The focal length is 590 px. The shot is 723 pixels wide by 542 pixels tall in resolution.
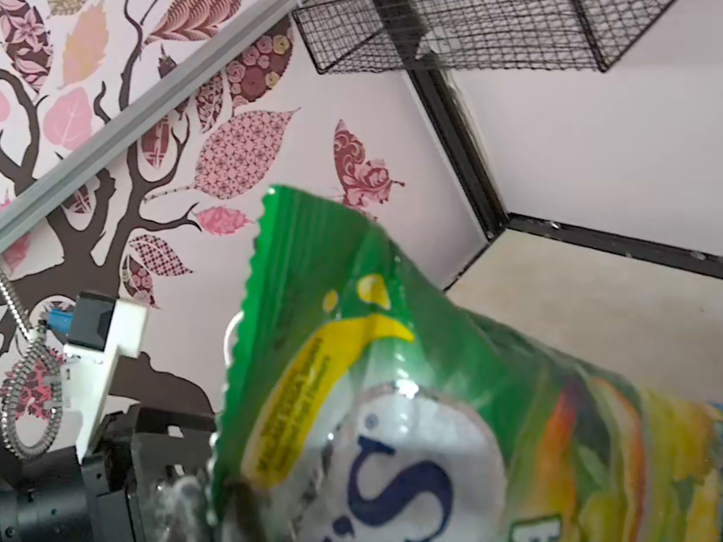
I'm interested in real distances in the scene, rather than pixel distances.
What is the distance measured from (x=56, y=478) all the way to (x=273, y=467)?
0.967 ft

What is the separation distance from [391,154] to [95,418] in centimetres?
60.9

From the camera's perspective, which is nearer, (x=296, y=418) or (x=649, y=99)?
(x=296, y=418)

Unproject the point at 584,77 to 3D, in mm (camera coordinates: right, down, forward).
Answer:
(242, -211, 724)

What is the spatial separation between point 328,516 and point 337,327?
3.0 centimetres

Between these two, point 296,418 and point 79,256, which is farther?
point 79,256

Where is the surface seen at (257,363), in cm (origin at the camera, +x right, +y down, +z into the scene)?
(-1.7, 1.3, 9.3)

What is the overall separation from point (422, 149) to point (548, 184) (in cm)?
16.9

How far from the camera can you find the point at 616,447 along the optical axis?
15.7 centimetres

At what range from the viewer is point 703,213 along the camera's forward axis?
744 mm

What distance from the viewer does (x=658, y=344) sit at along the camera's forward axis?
703mm

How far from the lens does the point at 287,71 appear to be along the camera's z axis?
0.74 metres

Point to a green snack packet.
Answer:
(487, 494)

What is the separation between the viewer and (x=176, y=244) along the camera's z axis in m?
0.70

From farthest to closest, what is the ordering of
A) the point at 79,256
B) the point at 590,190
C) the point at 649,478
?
the point at 590,190
the point at 79,256
the point at 649,478

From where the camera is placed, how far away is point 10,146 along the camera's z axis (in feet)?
1.83

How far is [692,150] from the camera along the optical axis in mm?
699

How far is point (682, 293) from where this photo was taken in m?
0.73
